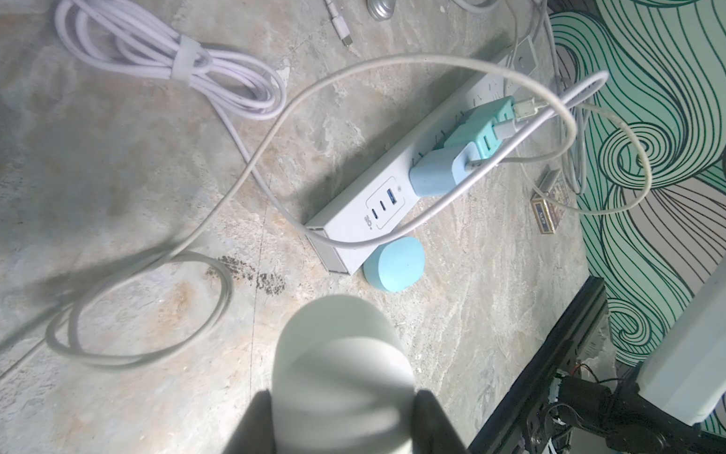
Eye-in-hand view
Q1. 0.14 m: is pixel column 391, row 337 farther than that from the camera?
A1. No

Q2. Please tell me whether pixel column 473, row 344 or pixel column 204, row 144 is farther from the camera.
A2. Pixel column 473, row 344, by depth.

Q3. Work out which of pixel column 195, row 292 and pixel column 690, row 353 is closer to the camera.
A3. Pixel column 195, row 292 is closest.

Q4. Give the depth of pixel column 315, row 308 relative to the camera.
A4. Maybe 0.095 m.

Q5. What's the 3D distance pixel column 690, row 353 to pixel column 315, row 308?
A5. Estimated: 0.437 m.

